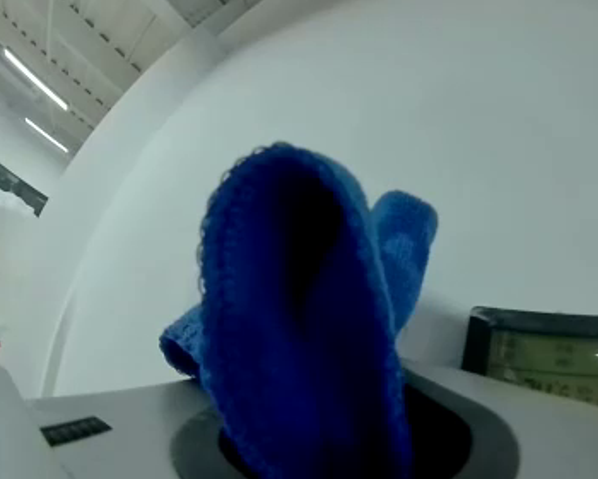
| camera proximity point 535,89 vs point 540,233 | point 540,233 |
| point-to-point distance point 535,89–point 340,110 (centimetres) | 17.5 |
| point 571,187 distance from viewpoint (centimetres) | 7.7 |
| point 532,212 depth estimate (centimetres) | 8.7 |
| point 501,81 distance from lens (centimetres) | 12.6 |
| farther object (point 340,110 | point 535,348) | point 340,110 |
